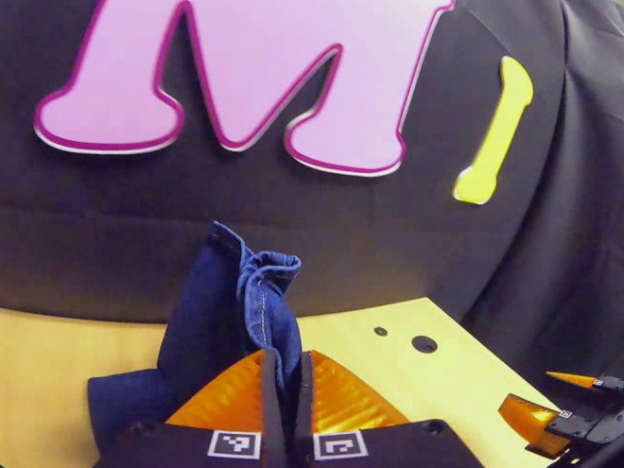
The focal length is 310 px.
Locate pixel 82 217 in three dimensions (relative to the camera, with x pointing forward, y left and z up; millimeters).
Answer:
(215, 205, 13)

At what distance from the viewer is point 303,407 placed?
86mm

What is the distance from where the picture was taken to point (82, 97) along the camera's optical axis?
0.495ft

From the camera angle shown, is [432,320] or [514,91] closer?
[514,91]

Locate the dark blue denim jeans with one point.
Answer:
[244,309]

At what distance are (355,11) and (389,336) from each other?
54.7cm

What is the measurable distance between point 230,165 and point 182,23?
14.5 cm

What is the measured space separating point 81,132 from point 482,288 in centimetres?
92.5

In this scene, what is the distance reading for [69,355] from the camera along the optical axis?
0.27 metres

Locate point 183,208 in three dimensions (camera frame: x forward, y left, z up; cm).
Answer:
(25.5, 11.6, 2.5)

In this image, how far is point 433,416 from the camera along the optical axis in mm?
358

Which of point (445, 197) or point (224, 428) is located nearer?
point (224, 428)

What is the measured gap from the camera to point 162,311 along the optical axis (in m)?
0.34

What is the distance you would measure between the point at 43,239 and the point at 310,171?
0.28 meters

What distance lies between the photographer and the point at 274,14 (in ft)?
0.59

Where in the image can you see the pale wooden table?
(8, 371)

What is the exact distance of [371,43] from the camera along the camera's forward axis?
231 millimetres

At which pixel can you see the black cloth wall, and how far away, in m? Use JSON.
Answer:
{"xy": [83, 219], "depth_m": 0.217}

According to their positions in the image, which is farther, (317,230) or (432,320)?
(432,320)

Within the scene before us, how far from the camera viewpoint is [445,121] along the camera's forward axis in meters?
0.34
